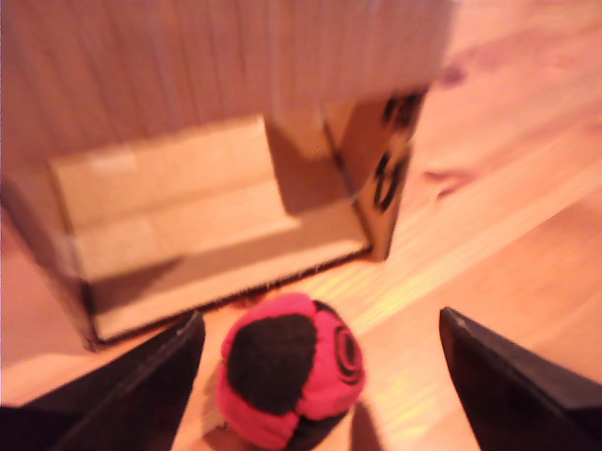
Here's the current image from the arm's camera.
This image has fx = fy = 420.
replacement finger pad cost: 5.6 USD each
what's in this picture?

A wrist-camera view of a round red and black object near the gripper, in front of an open box on a wood-grain surface.

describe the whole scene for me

A small red and black ball sits between two dark gripper fingers on a wood-grain surface. Behind it is an open-fronted box with a wood-look top and a pale interior that looks empty. The lighting is warm and the picture is a bit blurry.

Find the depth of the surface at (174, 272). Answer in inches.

8.0 inches

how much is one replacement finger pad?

5.6 USD

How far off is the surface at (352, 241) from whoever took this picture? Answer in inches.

8.8 inches

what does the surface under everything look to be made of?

Wood, or a wood-look finish

